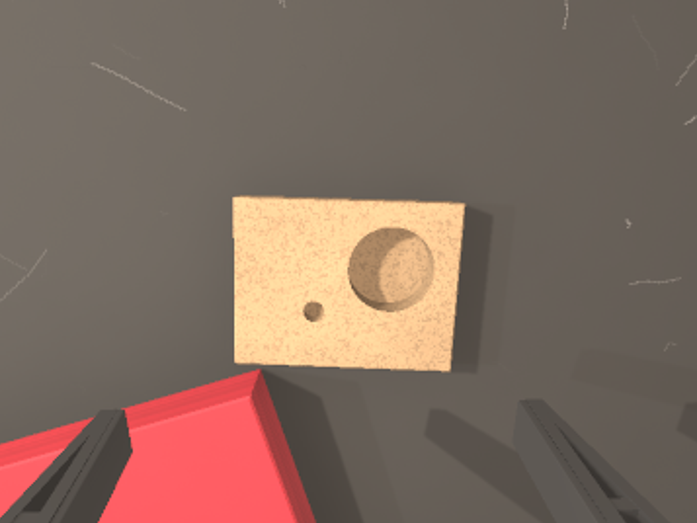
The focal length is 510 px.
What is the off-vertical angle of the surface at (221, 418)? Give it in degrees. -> 89
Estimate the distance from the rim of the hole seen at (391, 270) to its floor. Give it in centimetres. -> 1.1
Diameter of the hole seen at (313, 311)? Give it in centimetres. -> 0.7
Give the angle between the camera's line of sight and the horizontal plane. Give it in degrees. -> 80
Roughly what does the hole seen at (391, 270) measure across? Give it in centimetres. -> 2.6
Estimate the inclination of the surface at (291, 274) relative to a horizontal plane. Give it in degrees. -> 0
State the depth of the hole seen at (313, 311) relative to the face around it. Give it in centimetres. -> 0.6
